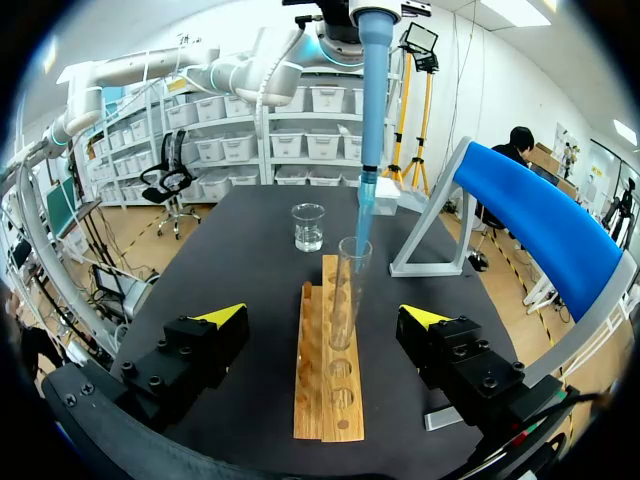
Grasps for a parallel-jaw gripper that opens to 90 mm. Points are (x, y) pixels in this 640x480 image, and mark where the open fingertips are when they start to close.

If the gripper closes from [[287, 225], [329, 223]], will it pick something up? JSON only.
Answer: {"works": true}

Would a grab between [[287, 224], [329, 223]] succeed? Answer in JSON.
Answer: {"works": true}

